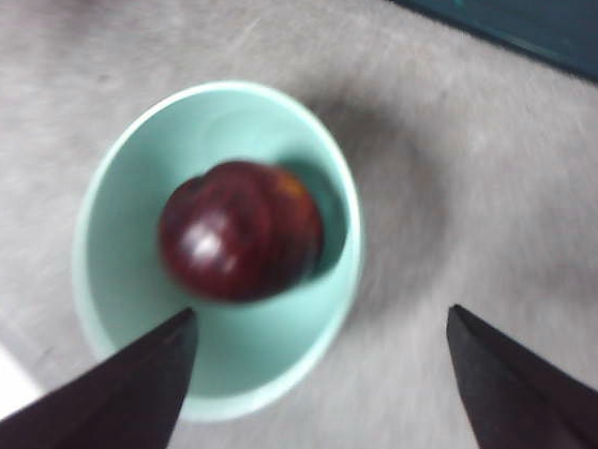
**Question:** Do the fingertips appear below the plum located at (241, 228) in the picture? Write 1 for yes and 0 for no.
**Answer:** 1.

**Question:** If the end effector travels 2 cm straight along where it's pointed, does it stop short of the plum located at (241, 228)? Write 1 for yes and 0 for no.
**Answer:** 1

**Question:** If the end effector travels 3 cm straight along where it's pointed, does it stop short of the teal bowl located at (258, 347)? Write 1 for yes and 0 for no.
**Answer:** 1

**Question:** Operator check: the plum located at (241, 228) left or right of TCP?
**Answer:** Left, that's it.

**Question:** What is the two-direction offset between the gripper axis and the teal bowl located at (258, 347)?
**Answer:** The gripper should go 1.0 in left and 2.0 in down.

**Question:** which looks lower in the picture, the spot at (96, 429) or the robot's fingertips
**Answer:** In the picture, the spot at (96, 429) appears lower than the robot's fingertips.

